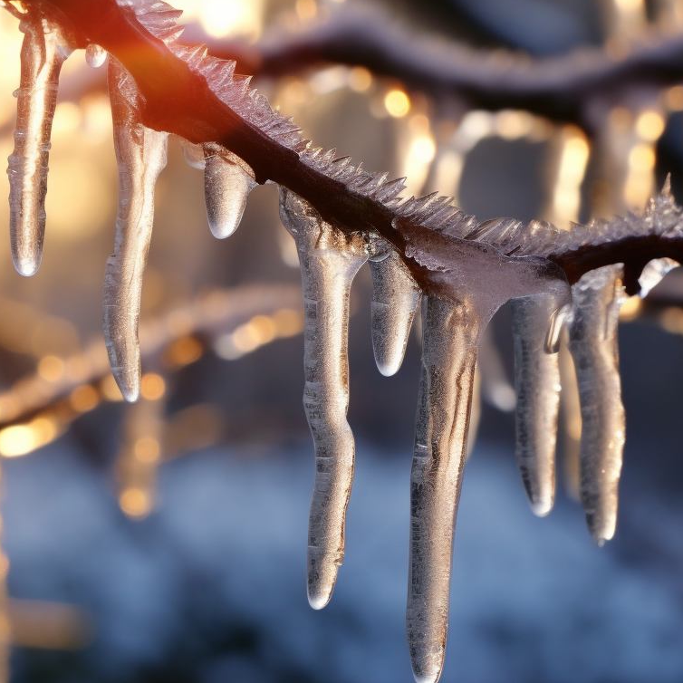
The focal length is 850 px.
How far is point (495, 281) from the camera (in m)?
0.160
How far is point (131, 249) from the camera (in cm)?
16.0
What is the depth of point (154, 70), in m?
0.137
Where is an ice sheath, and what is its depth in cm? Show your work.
Pixel: (326, 381)
Edge pixels: (306, 203), (326, 603)
Apparent size = sqrt((326 - 306)**2 + (603 - 203)**2) = 400 px
True size ~ 7.8 cm
Distance = focal length * true size / apparent size = 850 * 7.8 / 400 = 16.6 cm
